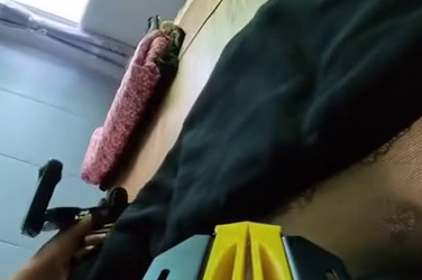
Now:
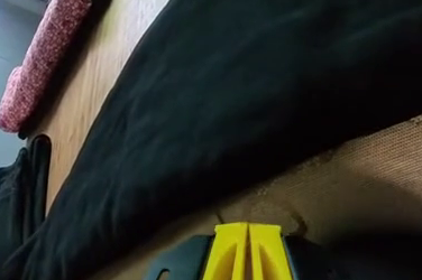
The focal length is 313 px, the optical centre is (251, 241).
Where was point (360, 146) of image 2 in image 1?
[334, 180]
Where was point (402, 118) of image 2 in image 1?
[359, 154]
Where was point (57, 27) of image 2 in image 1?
[132, 95]
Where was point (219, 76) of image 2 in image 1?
[234, 137]
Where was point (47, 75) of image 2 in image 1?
[125, 136]
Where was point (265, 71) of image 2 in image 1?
[258, 131]
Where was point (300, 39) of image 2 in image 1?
[281, 105]
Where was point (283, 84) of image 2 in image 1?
[266, 139]
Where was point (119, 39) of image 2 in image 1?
[182, 107]
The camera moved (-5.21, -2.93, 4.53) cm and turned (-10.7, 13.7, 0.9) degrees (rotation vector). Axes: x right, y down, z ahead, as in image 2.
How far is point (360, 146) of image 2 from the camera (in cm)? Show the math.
Same point in image 1: (334, 180)
Lens distortion: too large to triangulate
Depth ≈ 15.7 cm
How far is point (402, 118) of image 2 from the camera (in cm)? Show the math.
Same point in image 1: (359, 154)
Lens distortion: too large to triangulate
Depth ≈ 13.7 cm
